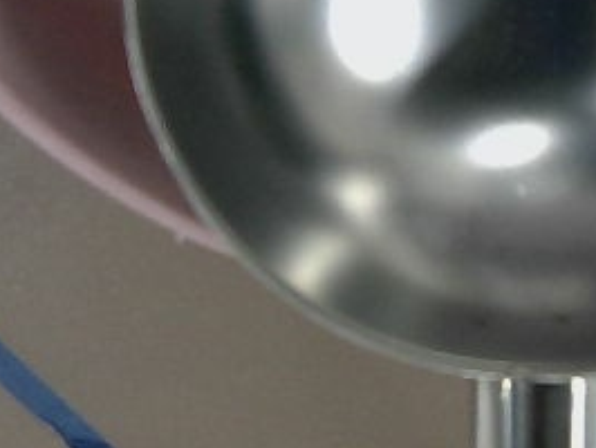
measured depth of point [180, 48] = 118 mm
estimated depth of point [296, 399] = 313 mm
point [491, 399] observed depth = 113 mm
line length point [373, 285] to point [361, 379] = 197 mm
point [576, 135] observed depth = 114 mm
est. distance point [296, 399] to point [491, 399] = 204 mm
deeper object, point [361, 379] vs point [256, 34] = point [361, 379]
